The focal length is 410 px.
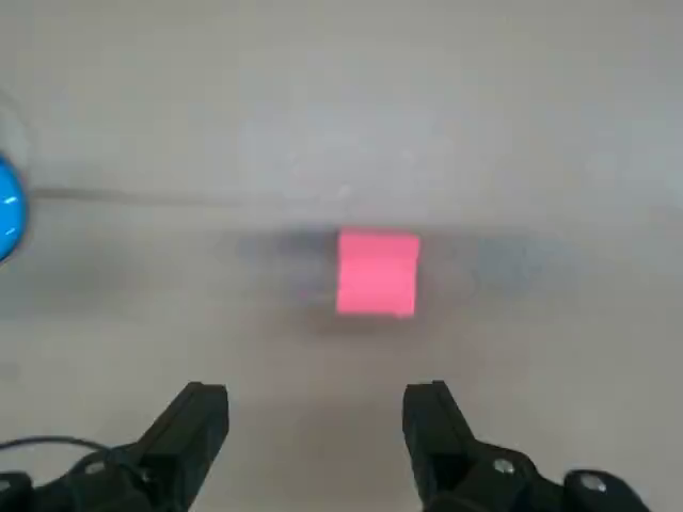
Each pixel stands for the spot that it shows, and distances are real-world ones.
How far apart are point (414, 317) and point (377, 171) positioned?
0.522 feet

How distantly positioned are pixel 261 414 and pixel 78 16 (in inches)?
17.61

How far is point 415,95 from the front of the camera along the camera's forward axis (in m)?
0.406

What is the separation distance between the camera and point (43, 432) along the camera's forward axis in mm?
467

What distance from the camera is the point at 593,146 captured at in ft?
1.355

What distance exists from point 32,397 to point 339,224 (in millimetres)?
397

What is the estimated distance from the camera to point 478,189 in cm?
42.0

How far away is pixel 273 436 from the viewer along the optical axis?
466mm

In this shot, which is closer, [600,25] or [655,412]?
[600,25]

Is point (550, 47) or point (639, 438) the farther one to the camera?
point (639, 438)

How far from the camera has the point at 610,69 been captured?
0.401 m

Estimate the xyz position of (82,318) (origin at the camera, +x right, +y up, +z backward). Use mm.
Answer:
(-286, -63, -446)

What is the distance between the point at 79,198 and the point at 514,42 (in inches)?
18.38

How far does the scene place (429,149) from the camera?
0.415 metres

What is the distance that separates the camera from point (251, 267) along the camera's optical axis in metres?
0.436

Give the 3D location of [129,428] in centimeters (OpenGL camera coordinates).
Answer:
(-24.5, -19.1, -46.6)

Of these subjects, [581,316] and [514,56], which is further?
[581,316]

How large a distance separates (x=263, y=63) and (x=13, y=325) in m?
0.391

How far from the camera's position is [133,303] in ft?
1.453

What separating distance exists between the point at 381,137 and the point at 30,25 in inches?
14.14

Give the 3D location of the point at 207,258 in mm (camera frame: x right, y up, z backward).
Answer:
(-145, 2, -434)
